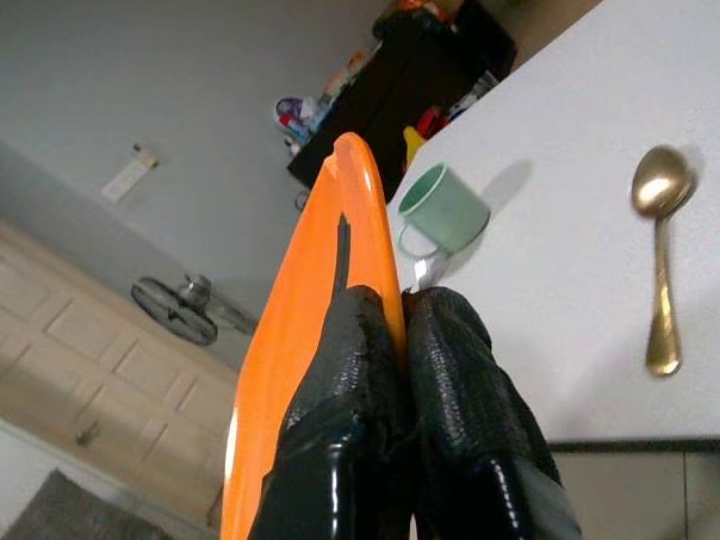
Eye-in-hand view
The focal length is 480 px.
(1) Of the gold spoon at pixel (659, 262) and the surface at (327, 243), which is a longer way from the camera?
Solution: the gold spoon at pixel (659, 262)
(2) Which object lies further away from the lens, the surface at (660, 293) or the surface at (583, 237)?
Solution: the surface at (583, 237)
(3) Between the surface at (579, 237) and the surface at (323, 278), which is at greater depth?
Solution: the surface at (579, 237)
